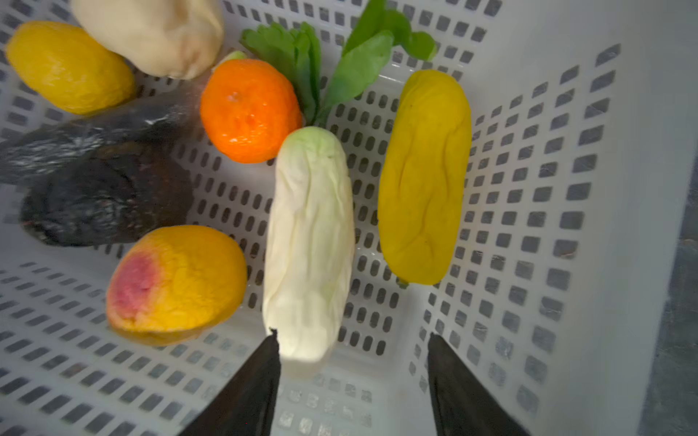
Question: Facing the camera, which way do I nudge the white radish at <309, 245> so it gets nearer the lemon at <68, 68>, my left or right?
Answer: right

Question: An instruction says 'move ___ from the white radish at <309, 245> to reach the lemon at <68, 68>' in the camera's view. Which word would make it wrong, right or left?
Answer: right

